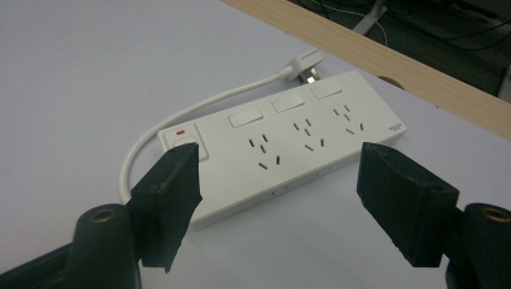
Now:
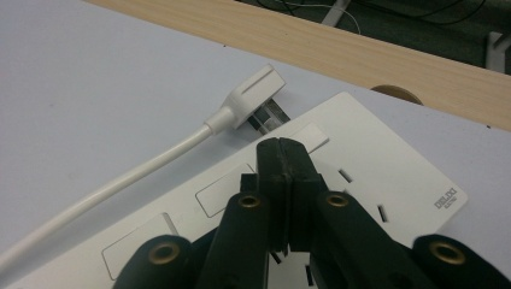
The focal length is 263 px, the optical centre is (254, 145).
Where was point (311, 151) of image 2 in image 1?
[331, 94]
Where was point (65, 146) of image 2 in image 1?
[191, 73]
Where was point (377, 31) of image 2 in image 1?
[403, 46]
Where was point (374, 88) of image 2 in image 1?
[377, 76]
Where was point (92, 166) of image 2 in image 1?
[207, 86]
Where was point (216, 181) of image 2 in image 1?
[282, 98]
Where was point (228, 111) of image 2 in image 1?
[290, 68]
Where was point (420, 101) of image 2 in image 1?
[403, 88]
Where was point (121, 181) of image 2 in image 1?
[233, 90]
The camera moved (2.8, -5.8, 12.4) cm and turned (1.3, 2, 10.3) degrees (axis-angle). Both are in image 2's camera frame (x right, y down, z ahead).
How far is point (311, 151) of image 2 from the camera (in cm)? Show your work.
Same point in image 1: (331, 94)
Lens distortion: small
Without the rotation = (331, 94) rotated by (-1.3, -2, -10.3) degrees = (311, 89)
Shift in y = 89 - 151 = -62 px
Pixels from centre = 89 - 145 = -56 px
Depth = (focal length × move down - pixels from centre × move ahead) / shift = (263 × (-5.8) - (-56) × 12.4) / (-62) = (-1525.4 - (-694.4)) / (-62) = -831 / (-62) = 13.4 cm
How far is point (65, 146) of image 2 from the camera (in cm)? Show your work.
Same point in image 1: (191, 73)
Lens distortion: small
Without the rotation = (191, 73) rotated by (-1.3, -2, -10.3) degrees = (170, 92)
Shift in x = 170 - 65 = 105 px
Pixels from centre = 170 - 254 = -84 px
Depth = (focal length × move right - pixels from centre × move ahead) / shift = (263 × 2.8 - (-84) × 12.4) / 105 = (736.4 - (-1041.6)) / 105 = 1778 / 105 = 16.9 cm
